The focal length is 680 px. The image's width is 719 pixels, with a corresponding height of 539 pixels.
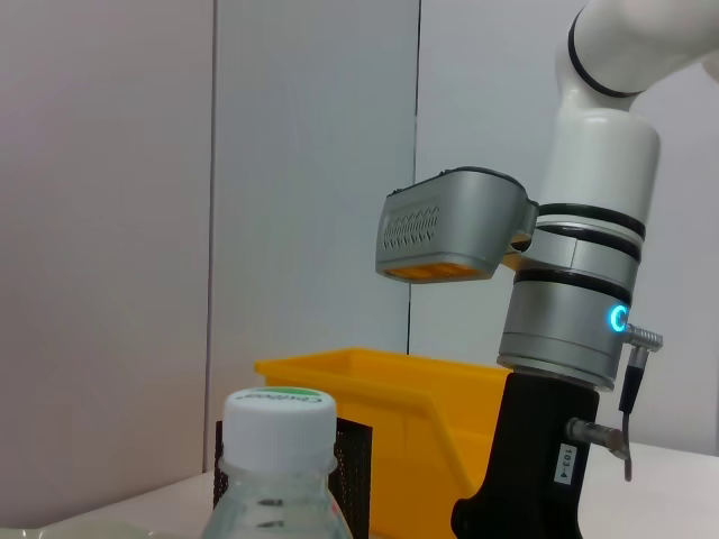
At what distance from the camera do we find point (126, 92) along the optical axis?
1.946 ft

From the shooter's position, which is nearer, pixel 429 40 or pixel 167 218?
pixel 167 218

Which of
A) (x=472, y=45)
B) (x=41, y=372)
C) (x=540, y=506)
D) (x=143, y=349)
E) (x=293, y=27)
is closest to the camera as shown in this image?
(x=540, y=506)

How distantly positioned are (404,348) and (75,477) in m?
0.531

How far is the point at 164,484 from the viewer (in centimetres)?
64.2

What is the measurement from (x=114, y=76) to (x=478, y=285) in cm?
56.5

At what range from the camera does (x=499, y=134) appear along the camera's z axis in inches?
37.26

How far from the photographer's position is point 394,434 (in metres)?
0.514

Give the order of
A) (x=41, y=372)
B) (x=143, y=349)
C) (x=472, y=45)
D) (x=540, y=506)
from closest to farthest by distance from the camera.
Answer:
(x=540, y=506), (x=41, y=372), (x=143, y=349), (x=472, y=45)

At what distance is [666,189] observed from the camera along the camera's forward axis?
85.1 centimetres

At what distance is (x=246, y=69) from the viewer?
713 millimetres

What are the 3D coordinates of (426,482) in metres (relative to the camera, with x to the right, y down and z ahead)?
(0.054, 0.153, 0.499)

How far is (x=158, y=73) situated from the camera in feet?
2.038

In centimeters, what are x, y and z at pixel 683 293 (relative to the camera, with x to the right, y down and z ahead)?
(40.4, 2.6, 84.3)

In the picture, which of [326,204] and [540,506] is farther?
[326,204]

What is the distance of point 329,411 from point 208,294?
0.507m

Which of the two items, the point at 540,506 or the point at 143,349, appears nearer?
the point at 540,506

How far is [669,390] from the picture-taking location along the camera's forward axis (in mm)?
851

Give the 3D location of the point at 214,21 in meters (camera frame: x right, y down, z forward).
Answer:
(-0.135, -0.245, 0.674)

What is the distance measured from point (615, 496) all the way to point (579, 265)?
36.6cm

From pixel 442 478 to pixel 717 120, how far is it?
60.0 centimetres

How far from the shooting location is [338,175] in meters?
0.849

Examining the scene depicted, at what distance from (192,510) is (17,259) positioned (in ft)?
0.821
